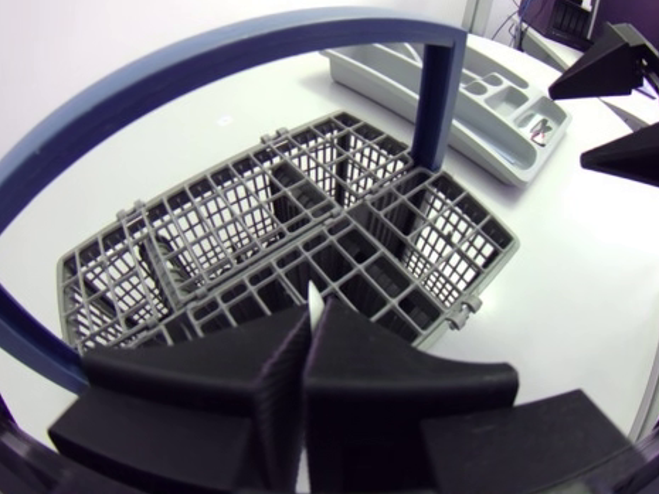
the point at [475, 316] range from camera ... 25.2 centimeters
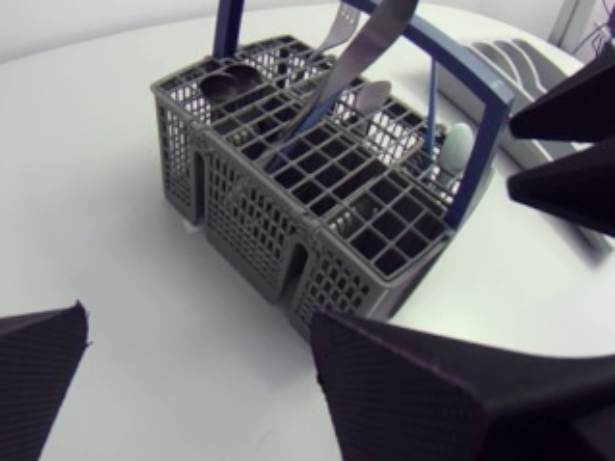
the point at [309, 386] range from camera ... 30.2 centimeters
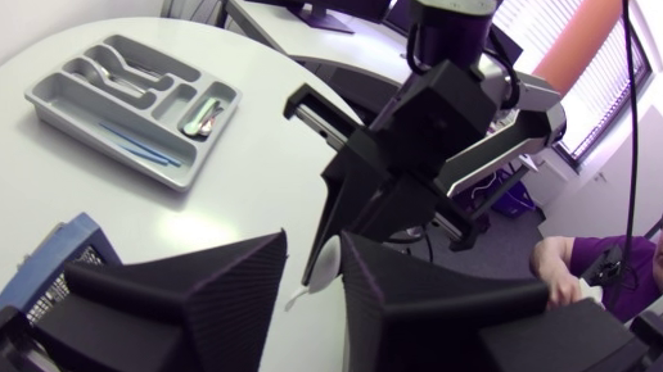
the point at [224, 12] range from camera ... 120.2 centimeters
